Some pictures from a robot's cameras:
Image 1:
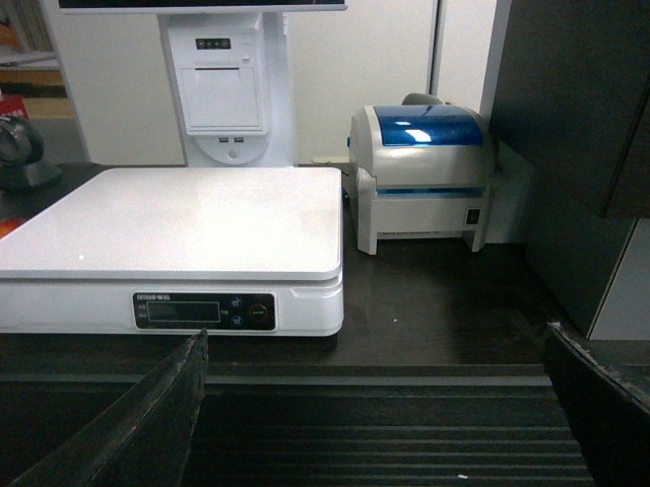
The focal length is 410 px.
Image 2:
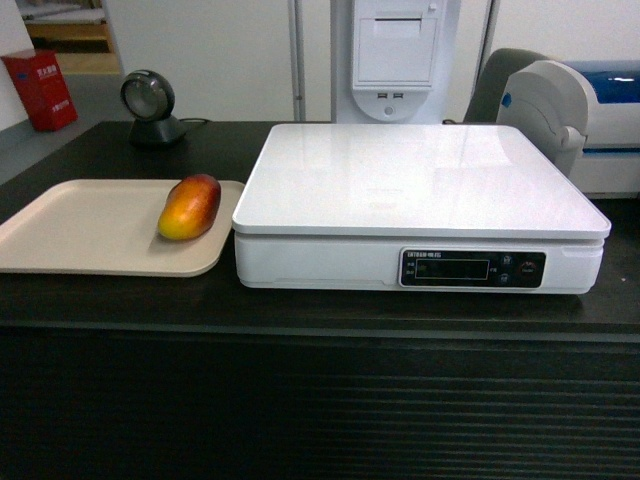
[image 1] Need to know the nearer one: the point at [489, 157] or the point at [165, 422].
the point at [165, 422]
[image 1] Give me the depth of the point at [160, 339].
about 40.4 centimeters
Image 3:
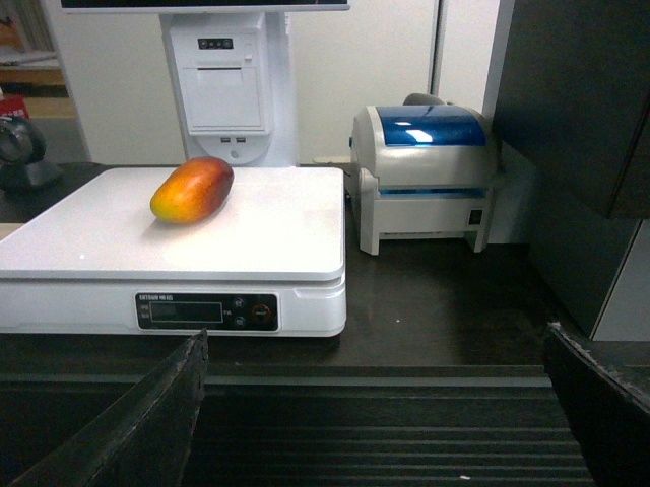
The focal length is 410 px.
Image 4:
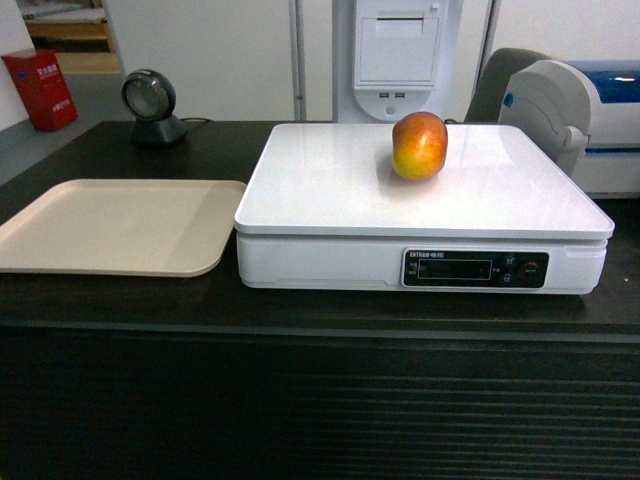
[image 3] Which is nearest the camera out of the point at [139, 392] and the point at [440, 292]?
the point at [139, 392]
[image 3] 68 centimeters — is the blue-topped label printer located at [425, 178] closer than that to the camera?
yes
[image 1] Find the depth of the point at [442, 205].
about 51.8 centimeters
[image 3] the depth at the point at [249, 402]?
about 40.0 centimeters
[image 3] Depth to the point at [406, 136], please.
about 49.6 centimeters
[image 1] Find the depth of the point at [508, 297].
about 47.5 centimeters
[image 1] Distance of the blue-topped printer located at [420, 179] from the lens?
about 49.9 centimeters
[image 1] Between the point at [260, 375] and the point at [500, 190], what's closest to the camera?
the point at [260, 375]
